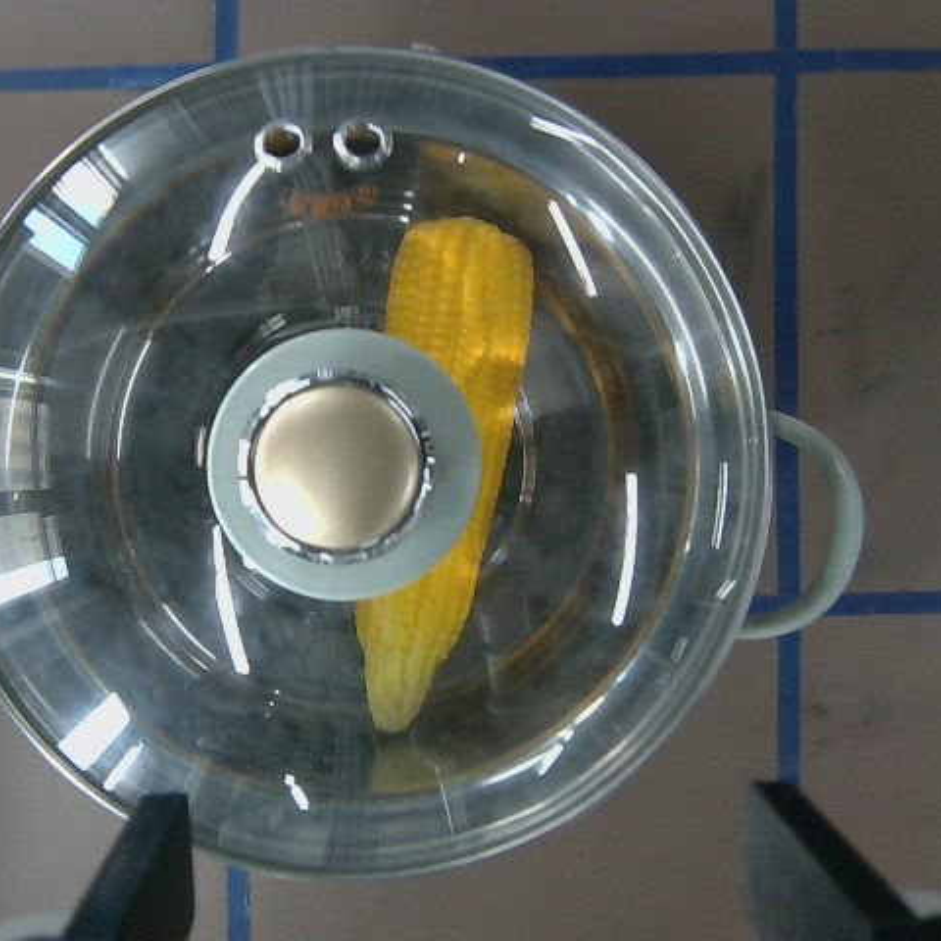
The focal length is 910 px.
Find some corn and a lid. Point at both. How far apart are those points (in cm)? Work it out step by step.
Corn: pixel (459, 293), depth ≈ 29.8 cm
Lid: pixel (106, 338), depth ≈ 29.6 cm
Gap across the image ≈ 11.6 cm
Depth gap = 29.8 − 29.6 = 0.2 cm
Total distance = √(gap across the image² + depth gap²) = √(11.6² + 0.2²) = 11.6 cm
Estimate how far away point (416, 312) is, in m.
0.303
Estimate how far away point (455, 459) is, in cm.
22.3
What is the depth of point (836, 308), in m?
0.393
